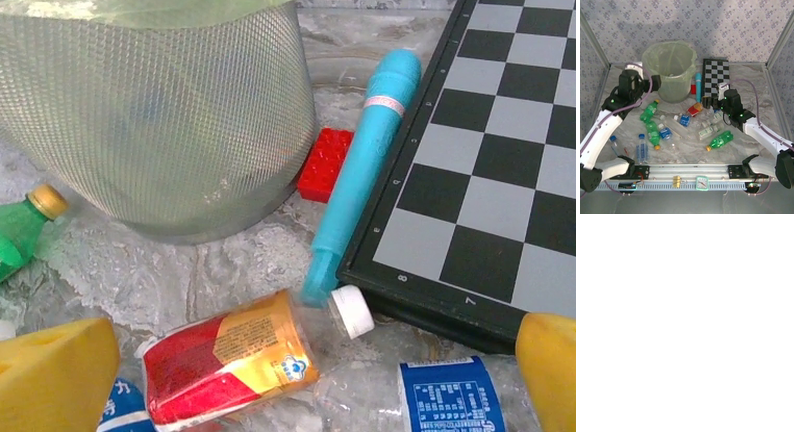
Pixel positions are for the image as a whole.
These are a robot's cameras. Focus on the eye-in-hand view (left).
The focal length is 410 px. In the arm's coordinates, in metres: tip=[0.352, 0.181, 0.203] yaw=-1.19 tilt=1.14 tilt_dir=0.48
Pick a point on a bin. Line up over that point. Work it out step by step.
Bin: pixel (178, 131)
Going straight down, the gripper lands at: (379, 428)
Error right in the image ~ -0.090 m
Error up in the image ~ 0.141 m
Image right, in the arm's axes = (cos(yaw), sin(yaw)) = (cos(-1.19), sin(-1.19)) = (0.372, -0.928)
Image up, in the arm's axes = (-sin(yaw), cos(yaw)) = (0.928, 0.372)
Move = error right * image right + error up * image up = -0.090 * (0.372, -0.928) + 0.141 * (0.928, 0.372) = (0.097, 0.136) m
New position = tip + move = (0.352, 0.181) + (0.097, 0.136) = (0.449, 0.317) m
Distance to move = sqrt(0.097**2 + 0.136**2) = 0.167 m
Already lined up (within 0.02 m)? 0.167 >= 0.02, so no
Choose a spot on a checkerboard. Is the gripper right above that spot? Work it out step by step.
Checkerboard: pixel (542, 140)
Going straight down, the gripper lands at: (379, 428)
Error right in the image ~ 0.131 m
Error up in the image ~ 0.164 m
Image right, in the arm's axes = (cos(yaw), sin(yaw)) = (cos(-1.19), sin(-1.19)) = (0.372, -0.928)
Image up, in the arm's axes = (-sin(yaw), cos(yaw)) = (0.928, 0.372)
Move = error right * image right + error up * image up = 0.131 * (0.372, -0.928) + 0.164 * (0.928, 0.372) = (0.201, -0.061) m
New position = tip + move = (0.352, 0.181) + (0.201, -0.061) = (0.553, 0.120) m
Distance to move = sqrt(0.201**2 + (-0.061)**2) = 0.210 m
Lined up (within 0.02 m)? 0.210 >= 0.02, so no
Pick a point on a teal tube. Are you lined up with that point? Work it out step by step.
Teal tube: pixel (365, 163)
Going straight down, the gripper lands at: (379, 428)
Error right in the image ~ 0.009 m, after correcting for the viewing angle (in raw pixels, the point is left of the landing spot)
Error up in the image ~ 0.175 m
Image right, in the arm's axes = (cos(yaw), sin(yaw)) = (cos(-1.19), sin(-1.19)) = (0.372, -0.928)
Image up, in the arm's axes = (-sin(yaw), cos(yaw)) = (0.928, 0.372)
Move = error right * image right + error up * image up = 0.009 * (0.372, -0.928) + 0.175 * (0.928, 0.372) = (0.166, 0.057) m
New position = tip + move = (0.352, 0.181) + (0.166, 0.057) = (0.518, 0.238) m
Distance to move = sqrt(0.166**2 + 0.057**2) = 0.176 m
Lined up (within 0.02 m)? 0.176 >= 0.02, so no
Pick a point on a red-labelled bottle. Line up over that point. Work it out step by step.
Red-labelled bottle: pixel (230, 359)
Going straight down, the gripper lands at: (379, 428)
Error right in the image ~ -0.074 m
Error up in the image ~ 0.033 m
Image right, in the arm's axes = (cos(yaw), sin(yaw)) = (cos(-1.19), sin(-1.19)) = (0.372, -0.928)
Image up, in the arm's axes = (-sin(yaw), cos(yaw)) = (0.928, 0.372)
Move = error right * image right + error up * image up = -0.074 * (0.372, -0.928) + 0.033 * (0.928, 0.372) = (0.003, 0.081) m
New position = tip + move = (0.352, 0.181) + (0.003, 0.081) = (0.355, 0.262) m
Distance to move = sqrt(0.003**2 + 0.081**2) = 0.081 m
Already lined up (within 0.02 m)? 0.081 >= 0.02, so no
